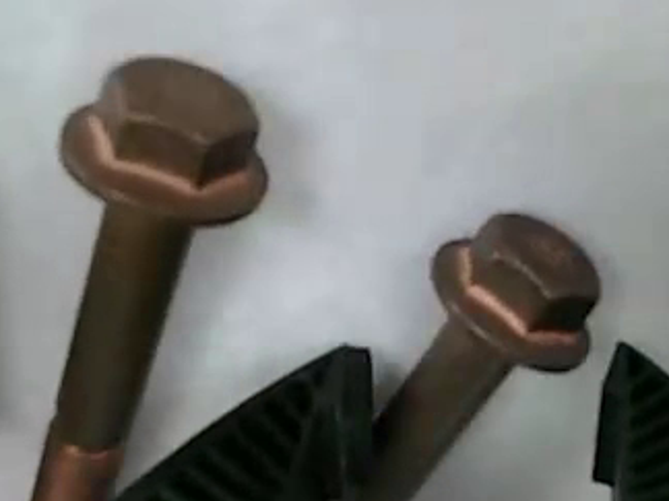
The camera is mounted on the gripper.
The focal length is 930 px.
**Give me the depth of the copper-coloured bolt at (519, 285).
(1) 17.2 cm
(2) 8.1 cm
(3) 11.8 cm
(4) 5.6 cm**
3

**Find the depth of the point at (11, 283).
(1) 22.6 cm
(2) 13.1 cm**
2

**What's the z-distance of the point at (484, 201) from the camera?
(1) 12.3 cm
(2) 6.5 cm**
1

**Say how far the copper-coloured bolt at (519, 285) is from the point at (11, 283).
(1) 10.7 cm
(2) 6.8 cm
(3) 16.8 cm
(4) 4.4 cm**
2

**Depth-wise, which is further back, the point at (393, 50) or the point at (360, 483)?
(1) the point at (360, 483)
(2) the point at (393, 50)**
1

**In this picture, how far from the camera is the point at (554, 139)?
(1) 11.9 cm
(2) 22.6 cm
(3) 6.2 cm
(4) 3.3 cm**
1

**From the camera, how far is the point at (201, 487)?
(1) 17.5 cm
(2) 10.5 cm
(3) 6.3 cm
(4) 3.8 cm**
2

**Q: distance between the point at (201, 487) and the point at (360, 483)?
(1) 6.4 cm
(2) 1.3 cm
(3) 2.2 cm
(4) 3.8 cm**
4

